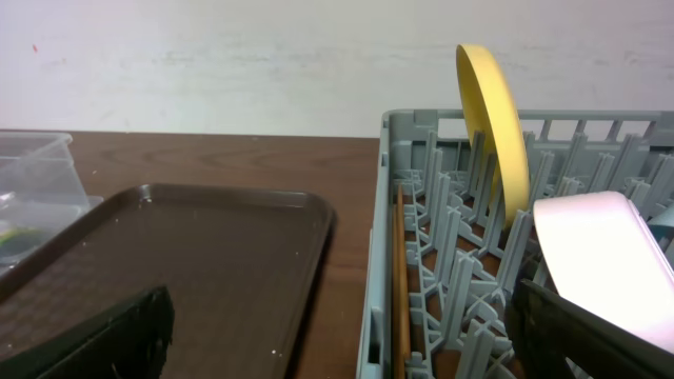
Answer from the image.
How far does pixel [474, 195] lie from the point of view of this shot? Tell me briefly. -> The range from the camera to pixel [474, 195] is 0.414 m.
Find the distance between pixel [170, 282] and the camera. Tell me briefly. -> Pixel [170, 282] is at a depth of 0.328 m.
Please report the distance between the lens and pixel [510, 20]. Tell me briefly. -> The image puts pixel [510, 20] at a depth of 0.479 m.
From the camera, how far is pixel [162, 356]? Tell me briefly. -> Along the camera's viewing axis, pixel [162, 356] is 0.090 m out.
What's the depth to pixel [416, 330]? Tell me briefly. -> Measured from the camera, pixel [416, 330] is 0.264 m away.
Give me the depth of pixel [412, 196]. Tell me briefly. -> In camera coordinates, pixel [412, 196] has a depth of 0.415 m.
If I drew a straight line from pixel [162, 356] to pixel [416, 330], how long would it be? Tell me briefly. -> Going straight from pixel [162, 356] to pixel [416, 330] covers 0.216 m.
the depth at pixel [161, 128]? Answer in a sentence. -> From where the picture was taken, pixel [161, 128] is about 0.672 m away.
